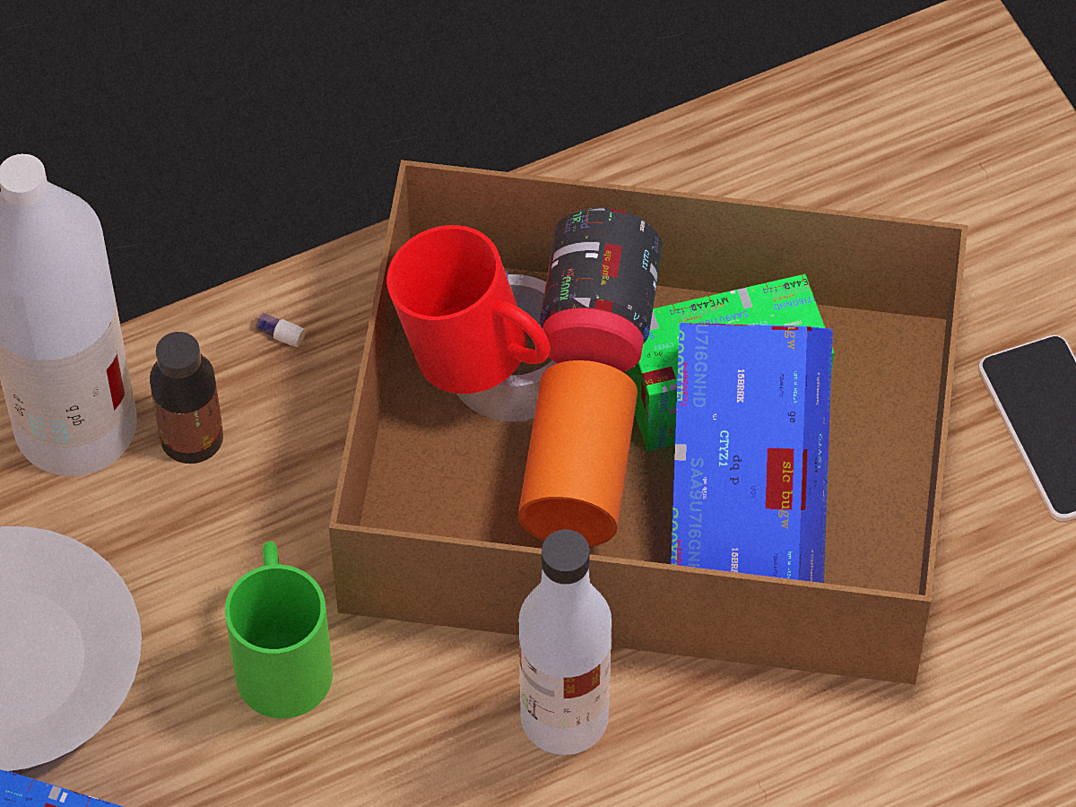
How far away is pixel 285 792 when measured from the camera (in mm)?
2476

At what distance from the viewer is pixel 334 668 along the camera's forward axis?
252.4 cm

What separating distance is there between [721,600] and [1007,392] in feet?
1.012

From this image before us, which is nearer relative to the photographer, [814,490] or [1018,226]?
[814,490]

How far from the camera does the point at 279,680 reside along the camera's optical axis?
2456mm

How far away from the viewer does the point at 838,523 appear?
8.460 feet

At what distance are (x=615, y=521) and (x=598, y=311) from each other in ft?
0.468

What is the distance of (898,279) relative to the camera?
2.630 m

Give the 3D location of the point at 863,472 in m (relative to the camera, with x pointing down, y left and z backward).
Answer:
(0.048, -0.229, -2.600)

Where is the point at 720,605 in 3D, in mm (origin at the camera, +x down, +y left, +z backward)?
(135, -122, -2459)

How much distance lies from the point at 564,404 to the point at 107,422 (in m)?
0.322

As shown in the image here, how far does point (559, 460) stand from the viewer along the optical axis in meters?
2.488

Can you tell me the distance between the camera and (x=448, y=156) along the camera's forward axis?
376.5 cm

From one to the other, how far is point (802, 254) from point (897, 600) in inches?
12.34

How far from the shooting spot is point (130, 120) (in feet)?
12.432

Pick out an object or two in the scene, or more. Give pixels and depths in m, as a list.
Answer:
- mug (461, 310): 2.593 m

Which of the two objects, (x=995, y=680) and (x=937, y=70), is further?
(x=937, y=70)
